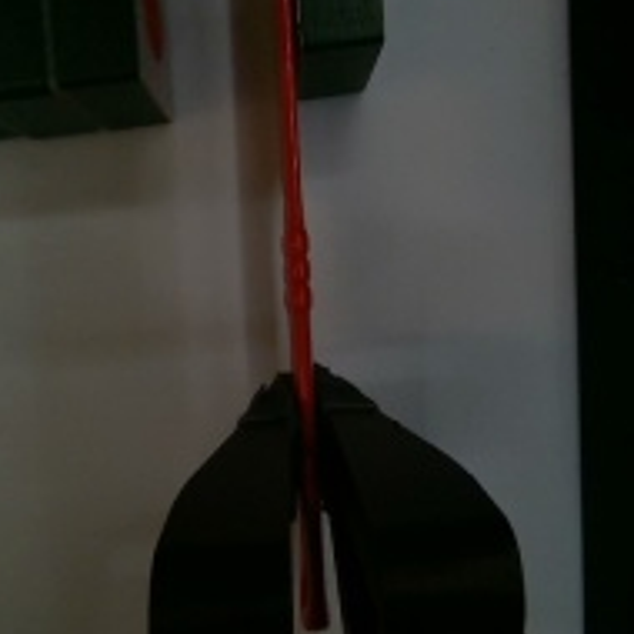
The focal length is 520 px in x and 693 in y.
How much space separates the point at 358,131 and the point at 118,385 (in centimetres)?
9.6

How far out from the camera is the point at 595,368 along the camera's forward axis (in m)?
0.169

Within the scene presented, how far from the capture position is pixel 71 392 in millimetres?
160

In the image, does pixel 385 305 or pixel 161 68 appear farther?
pixel 385 305

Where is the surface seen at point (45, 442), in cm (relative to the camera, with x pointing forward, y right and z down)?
(16.0, -8.7, 3.0)

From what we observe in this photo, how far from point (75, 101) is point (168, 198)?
3.6cm

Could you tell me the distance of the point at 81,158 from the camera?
0.515 ft

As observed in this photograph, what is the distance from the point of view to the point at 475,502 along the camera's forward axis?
0.079 metres

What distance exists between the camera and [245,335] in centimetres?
16.3

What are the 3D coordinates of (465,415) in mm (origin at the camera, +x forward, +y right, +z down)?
(169, 47, 24)

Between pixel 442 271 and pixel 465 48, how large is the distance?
0.051 m

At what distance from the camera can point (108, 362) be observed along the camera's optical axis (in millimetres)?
160

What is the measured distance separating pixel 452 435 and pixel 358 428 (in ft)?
0.251

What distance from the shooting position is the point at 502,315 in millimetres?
169

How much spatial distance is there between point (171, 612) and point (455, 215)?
128mm

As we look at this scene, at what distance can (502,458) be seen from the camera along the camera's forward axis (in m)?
0.171

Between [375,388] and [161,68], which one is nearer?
[161,68]

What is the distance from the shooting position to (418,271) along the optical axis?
166 mm

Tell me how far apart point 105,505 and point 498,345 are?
132mm

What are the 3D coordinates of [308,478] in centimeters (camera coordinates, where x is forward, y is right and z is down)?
(11.4, -0.2, 2.7)
